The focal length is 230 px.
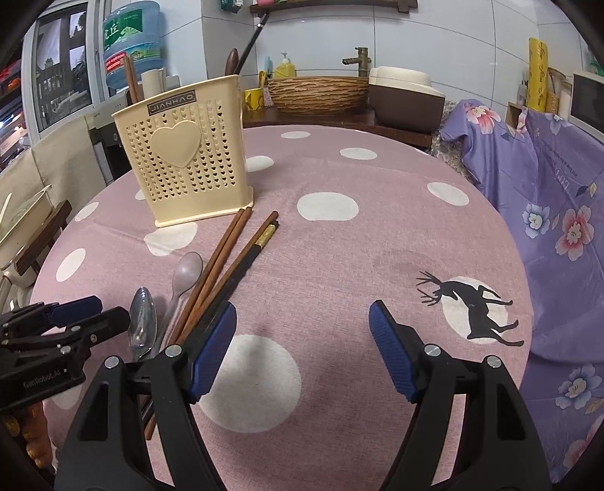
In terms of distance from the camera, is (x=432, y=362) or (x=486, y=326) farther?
(x=486, y=326)

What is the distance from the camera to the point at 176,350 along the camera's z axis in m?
0.070

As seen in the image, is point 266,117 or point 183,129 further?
point 266,117

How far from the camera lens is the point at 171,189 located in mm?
233

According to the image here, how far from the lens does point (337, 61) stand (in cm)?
81.9

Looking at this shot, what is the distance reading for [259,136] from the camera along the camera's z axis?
1.713 feet

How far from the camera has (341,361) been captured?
0.132 meters

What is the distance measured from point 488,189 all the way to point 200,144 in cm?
68.3

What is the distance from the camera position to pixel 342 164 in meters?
0.358

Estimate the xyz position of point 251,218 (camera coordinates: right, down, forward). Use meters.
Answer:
(-0.057, -0.029, 0.254)

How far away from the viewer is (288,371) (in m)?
0.129

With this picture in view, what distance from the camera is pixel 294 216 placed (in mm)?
251

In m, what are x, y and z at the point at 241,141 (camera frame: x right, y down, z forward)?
(-0.064, -0.106, 0.220)

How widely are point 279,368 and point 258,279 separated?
0.256 feet

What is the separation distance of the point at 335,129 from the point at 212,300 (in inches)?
20.73

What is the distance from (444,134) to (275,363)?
680mm

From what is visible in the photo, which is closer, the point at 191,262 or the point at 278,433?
the point at 278,433

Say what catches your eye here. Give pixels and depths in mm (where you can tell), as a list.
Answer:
- translucent plastic spoon [185,272]: 181 mm
- purple floral cloth [547,196]
- cream perforated utensil holder [189,162]: 213 mm
- metal spoon [142,321]: 136 mm
- woven basket [316,94]: 611 mm
